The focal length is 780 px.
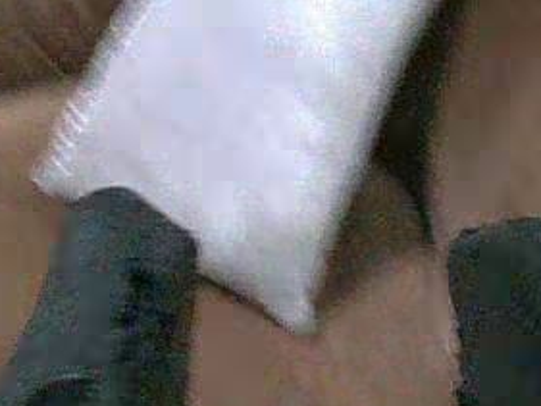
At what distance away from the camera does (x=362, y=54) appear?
58.5 cm

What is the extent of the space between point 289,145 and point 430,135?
5.83 inches

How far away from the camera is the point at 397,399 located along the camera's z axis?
579mm

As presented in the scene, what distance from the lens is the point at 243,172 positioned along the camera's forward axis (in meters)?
0.577

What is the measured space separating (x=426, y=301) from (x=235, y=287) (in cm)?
16.4

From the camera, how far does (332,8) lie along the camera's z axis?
0.577 m

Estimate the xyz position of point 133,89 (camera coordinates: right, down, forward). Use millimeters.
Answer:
(-108, -90, 619)

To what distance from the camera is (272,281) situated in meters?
0.586

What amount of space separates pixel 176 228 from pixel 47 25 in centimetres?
83.5

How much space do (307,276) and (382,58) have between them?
0.574ft

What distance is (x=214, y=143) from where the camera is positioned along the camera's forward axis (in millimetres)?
583

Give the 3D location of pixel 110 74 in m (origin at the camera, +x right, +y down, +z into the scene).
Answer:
(-0.131, -0.106, 0.639)

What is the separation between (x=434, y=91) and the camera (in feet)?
2.152

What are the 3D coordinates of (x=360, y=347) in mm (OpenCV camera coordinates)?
(70, 111, 607)

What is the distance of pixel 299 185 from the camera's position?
58.0 centimetres

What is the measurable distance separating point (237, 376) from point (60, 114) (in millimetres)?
405

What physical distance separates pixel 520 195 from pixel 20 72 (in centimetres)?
60.8

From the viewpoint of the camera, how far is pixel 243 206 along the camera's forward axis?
576 millimetres
